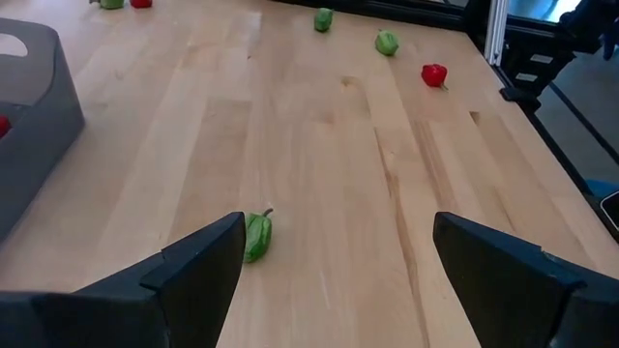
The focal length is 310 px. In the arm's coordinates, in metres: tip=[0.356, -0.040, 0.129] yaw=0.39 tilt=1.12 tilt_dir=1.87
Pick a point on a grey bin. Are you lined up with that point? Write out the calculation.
Grey bin: at (40, 102)
Where the gripper would land, going straight down: (292, 344)
Error right in the image ≈ -0.199 m
Error up in the image ≈ 0.134 m
Image right, in the arm's axes = (cos(yaw), sin(yaw)) = (cos(0.39), sin(0.39)) = (0.925, 0.380)
Image up, in the arm's axes = (-sin(yaw), cos(yaw)) = (-0.380, 0.925)
Move = error right × image right + error up × image up = -0.199 × (0.925, 0.380) + 0.134 × (-0.380, 0.925) = (-0.235, 0.048) m
New position = tip + move = (0.356, -0.040) + (-0.235, 0.048) = (0.121, 0.008) m
Length of the move = √((-0.235)² + 0.048²) = 0.240 m
Lined up (within 0.02 m)? 0.240 ≥ 0.02, so no
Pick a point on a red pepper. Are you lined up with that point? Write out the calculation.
Red pepper: at (435, 72)
Where the gripper would land, going straight down: (292, 344)
Error right in the image ≈ 0.178 m
Error up in the image ≈ 0.342 m
Image right, in the arm's axes = (cos(yaw), sin(yaw)) = (cos(0.39), sin(0.39)) = (0.925, 0.380)
Image up, in the arm's axes = (-sin(yaw), cos(yaw)) = (-0.380, 0.925)
Move = error right × image right + error up × image up = 0.178 × (0.925, 0.380) + 0.342 × (-0.380, 0.925) = (0.035, 0.384) m
New position = tip + move = (0.356, -0.040) + (0.035, 0.384) = (0.391, 0.344) m
Length of the move = √(0.035² + 0.384²) = 0.386 m
Lined up (within 0.02 m)? 0.386 ≥ 0.02, so no
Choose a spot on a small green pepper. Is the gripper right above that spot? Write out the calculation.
Small green pepper: at (385, 43)
Where the gripper would land, going straight down: (292, 344)
Error right in the image ≈ 0.115 m
Error up in the image ≈ 0.404 m
Image right, in the arm's axes = (cos(yaw), sin(yaw)) = (cos(0.39), sin(0.39)) = (0.925, 0.380)
Image up, in the arm's axes = (-sin(yaw), cos(yaw)) = (-0.380, 0.925)
Move = error right × image right + error up × image up = 0.115 × (0.925, 0.380) + 0.404 × (-0.380, 0.925) = (-0.047, 0.417) m
New position = tip + move = (0.356, -0.040) + (-0.047, 0.417) = (0.309, 0.377) m
Length of the move = √((-0.047)² + 0.417²) = 0.420 m
Lined up (within 0.02 m)? 0.420 ≥ 0.02, so no
